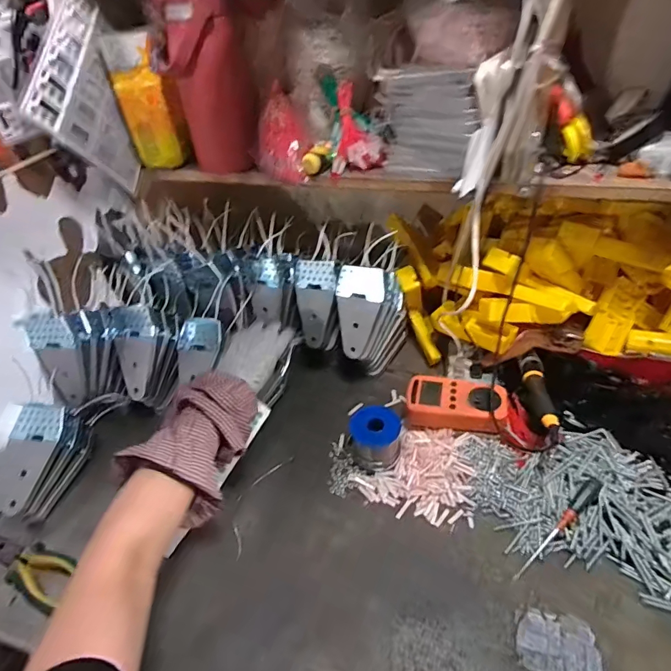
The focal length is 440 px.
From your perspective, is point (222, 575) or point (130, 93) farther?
point (130, 93)

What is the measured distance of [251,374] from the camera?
587 millimetres

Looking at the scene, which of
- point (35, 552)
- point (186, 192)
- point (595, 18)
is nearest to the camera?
point (35, 552)

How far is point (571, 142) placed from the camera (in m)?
0.508

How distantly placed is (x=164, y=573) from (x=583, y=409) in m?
0.573

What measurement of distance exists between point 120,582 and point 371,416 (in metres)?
0.326

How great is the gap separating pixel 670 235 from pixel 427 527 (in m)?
0.515

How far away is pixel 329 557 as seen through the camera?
512 mm

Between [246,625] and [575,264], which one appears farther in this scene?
[575,264]

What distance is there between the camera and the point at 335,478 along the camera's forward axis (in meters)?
0.578

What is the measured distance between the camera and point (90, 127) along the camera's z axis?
0.582 meters

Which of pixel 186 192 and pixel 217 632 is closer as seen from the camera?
pixel 217 632

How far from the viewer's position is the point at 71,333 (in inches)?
23.68

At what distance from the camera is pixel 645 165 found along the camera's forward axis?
499 mm

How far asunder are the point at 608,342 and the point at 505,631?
408 mm

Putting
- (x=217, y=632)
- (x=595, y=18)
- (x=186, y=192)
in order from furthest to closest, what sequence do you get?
1. (x=186, y=192)
2. (x=595, y=18)
3. (x=217, y=632)

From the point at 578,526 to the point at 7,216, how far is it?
78.5 centimetres

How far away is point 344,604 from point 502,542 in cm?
19.1

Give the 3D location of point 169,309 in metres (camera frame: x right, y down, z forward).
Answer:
(-0.267, -0.042, 0.708)

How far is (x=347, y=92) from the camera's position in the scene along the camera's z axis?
1.937 feet

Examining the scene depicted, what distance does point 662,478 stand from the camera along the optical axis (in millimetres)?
519

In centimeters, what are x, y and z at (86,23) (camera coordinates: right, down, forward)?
(-31.6, -39.5, 55.9)

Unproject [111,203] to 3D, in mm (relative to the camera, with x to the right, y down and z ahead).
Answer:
(-355, -210, 701)
